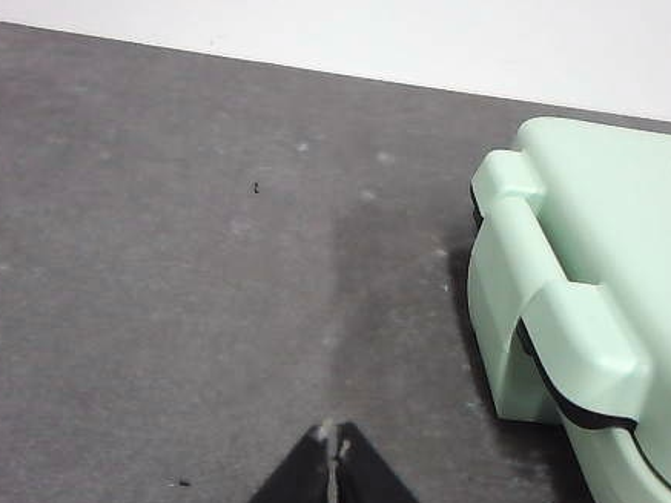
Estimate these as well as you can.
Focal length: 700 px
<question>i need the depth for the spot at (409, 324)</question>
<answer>36 cm</answer>
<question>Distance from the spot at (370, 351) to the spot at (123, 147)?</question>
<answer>25 cm</answer>
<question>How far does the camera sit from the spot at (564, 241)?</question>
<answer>29 cm</answer>
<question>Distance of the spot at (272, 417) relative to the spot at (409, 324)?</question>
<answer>10 cm</answer>
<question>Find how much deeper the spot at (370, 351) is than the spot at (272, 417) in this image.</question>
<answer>5 cm</answer>
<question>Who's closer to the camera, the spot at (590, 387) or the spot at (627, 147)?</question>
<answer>The spot at (590, 387)</answer>
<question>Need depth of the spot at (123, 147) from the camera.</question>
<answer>48 cm</answer>
